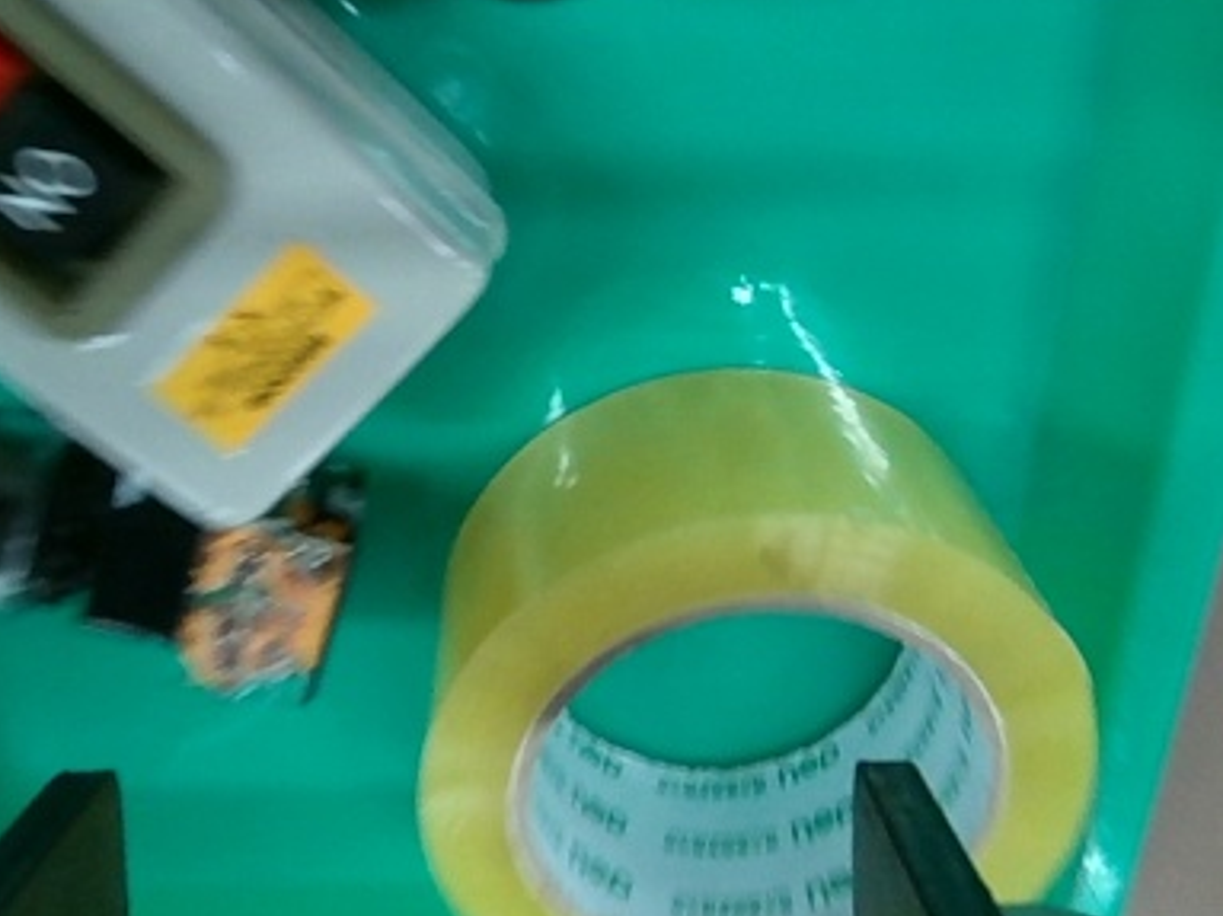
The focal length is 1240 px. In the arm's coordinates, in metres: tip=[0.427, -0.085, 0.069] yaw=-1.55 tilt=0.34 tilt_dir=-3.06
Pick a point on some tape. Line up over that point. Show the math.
Tape: pixel (659, 892)
Where the gripper would land: (499, 660)
Gap right in the image ≈ 0.027 m
Gap up in the image ≈ -0.069 m
Image right, in the arm's axes = (cos(yaw), sin(yaw)) = (cos(-1.55), sin(-1.55)) = (0.021, -1.000)
Image up, in the arm's axes = (-sin(yaw), cos(yaw)) = (1.000, 0.021)
Move = gap right × image right + gap up × image up = 0.027 × (0.021, -1.000) + (-0.069) × (1.000, 0.021) = (-0.068, -0.028) m
Goal = tip + move = (0.427, -0.085) + (-0.068, -0.028) = (0.359, -0.113) m
Distance to move = √((-0.068)² + (-0.028)²) = 0.074 m
Already lined up (within 0.02 m)? 0.074 ≥ 0.02, so no
